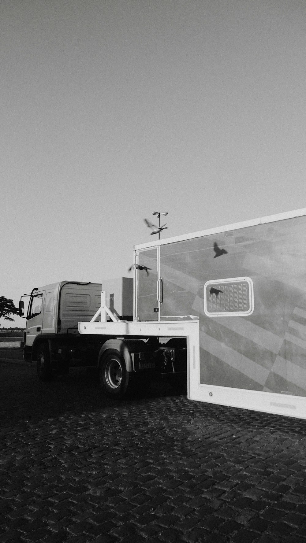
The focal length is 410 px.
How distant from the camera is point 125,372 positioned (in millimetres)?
7996

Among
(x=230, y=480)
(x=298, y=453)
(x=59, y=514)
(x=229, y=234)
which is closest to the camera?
(x=59, y=514)

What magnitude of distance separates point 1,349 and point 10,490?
82.2ft

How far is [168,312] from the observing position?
7.23 m

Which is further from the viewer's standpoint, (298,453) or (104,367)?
(104,367)

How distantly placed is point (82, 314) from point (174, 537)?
29.1ft

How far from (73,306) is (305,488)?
8441 mm

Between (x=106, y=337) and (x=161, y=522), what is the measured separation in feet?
22.7

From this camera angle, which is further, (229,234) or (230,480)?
(229,234)

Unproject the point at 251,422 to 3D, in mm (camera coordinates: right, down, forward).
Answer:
(1587, 2424, 6578)

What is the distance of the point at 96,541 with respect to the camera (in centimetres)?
294

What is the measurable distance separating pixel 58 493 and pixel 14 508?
0.44 meters

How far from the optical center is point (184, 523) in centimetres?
321

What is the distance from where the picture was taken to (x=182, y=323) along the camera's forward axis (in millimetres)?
6777

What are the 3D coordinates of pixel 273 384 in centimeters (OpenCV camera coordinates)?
(157, 148, 536)

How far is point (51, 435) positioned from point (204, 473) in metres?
2.52

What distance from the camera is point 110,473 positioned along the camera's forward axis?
429 centimetres

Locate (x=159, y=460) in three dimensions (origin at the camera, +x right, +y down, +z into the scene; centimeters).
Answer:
(8, 217, 468)

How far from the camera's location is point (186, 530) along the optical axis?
311 centimetres

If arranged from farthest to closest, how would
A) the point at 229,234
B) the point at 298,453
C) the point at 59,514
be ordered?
1. the point at 229,234
2. the point at 298,453
3. the point at 59,514

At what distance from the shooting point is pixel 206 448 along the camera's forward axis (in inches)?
202

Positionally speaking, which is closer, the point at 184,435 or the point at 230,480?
the point at 230,480

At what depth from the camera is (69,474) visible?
169 inches
